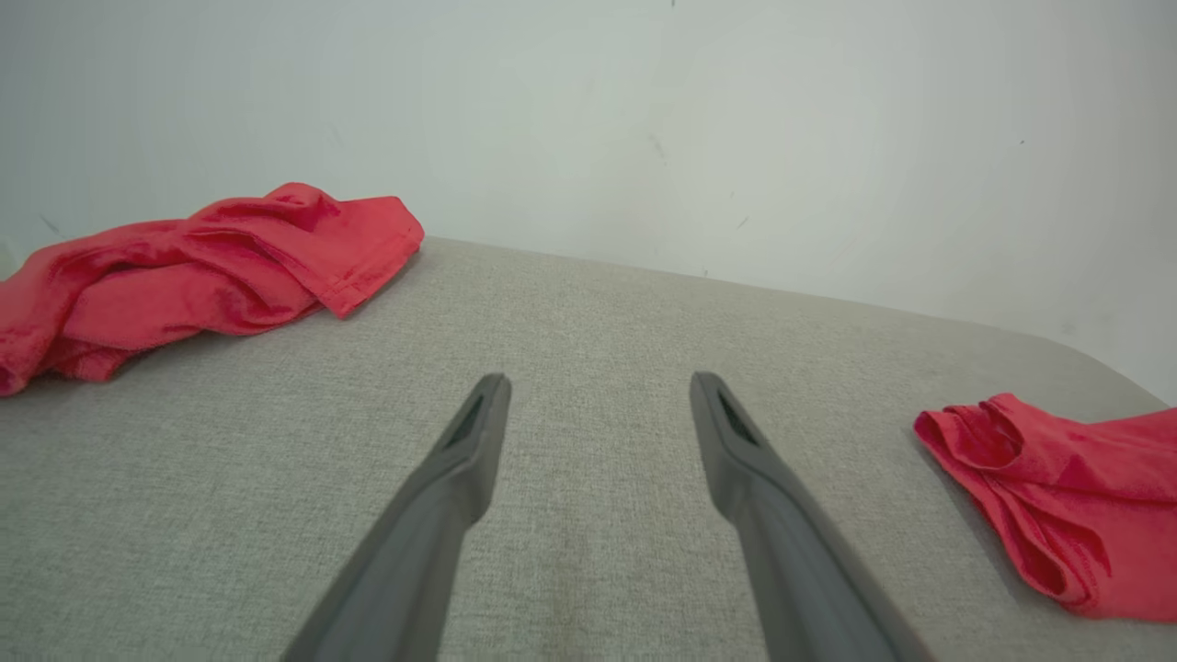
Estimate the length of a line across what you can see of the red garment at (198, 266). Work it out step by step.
True size ≈ 6.0 cm
Endpoints: (186, 219), (216, 331)
Size in pixels = √((216 − 186)² + (331 − 219)²) = 116 px
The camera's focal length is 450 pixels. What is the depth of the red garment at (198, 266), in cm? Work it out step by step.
Depth = focal length × true size ÷ size in pixels = 450 × 6.0 ÷ 116 = 23.3 cm
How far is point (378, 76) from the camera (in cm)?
56.8
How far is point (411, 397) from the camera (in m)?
0.227
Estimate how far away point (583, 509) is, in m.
0.192
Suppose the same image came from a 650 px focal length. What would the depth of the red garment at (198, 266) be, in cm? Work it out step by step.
Depth = focal length × true size ÷ size in pixels = 650 × 6.0 ÷ 116 = 33.6 cm
